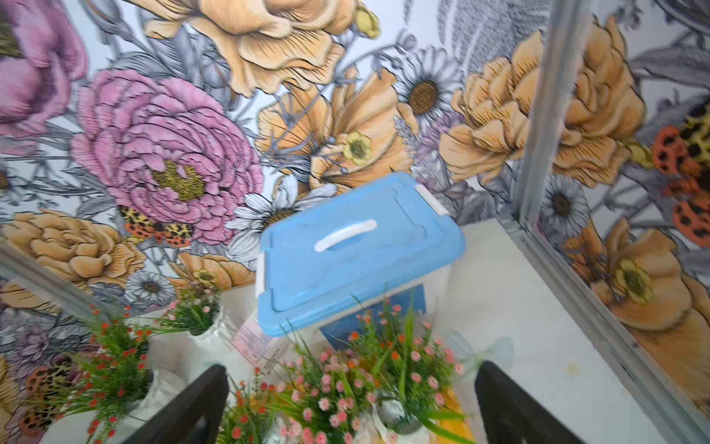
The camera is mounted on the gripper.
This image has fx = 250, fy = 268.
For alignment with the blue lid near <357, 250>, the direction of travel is right.
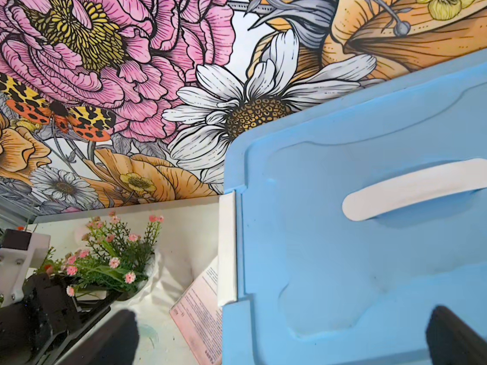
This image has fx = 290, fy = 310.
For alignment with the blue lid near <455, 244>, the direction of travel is right.
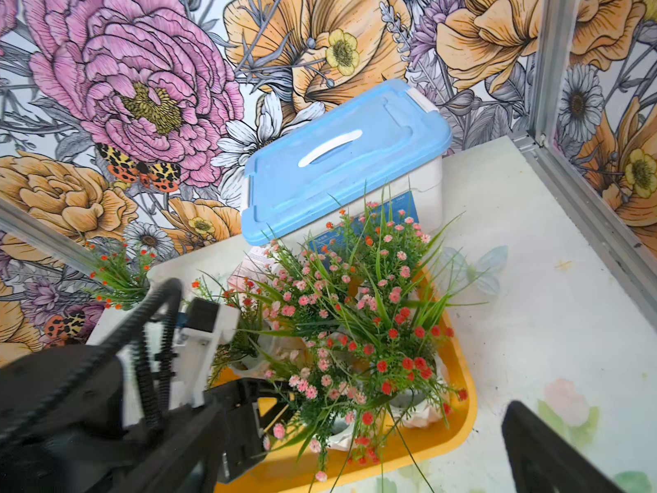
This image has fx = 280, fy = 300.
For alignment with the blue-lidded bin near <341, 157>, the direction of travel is left.
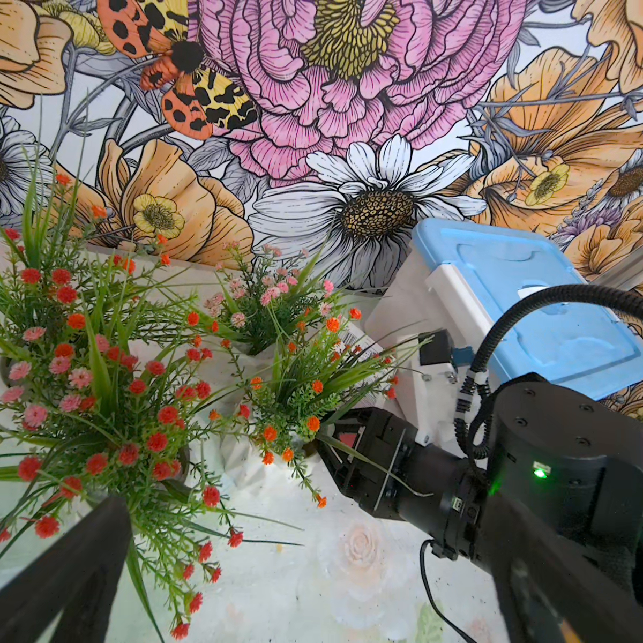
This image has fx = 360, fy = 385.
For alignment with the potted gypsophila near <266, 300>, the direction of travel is left.
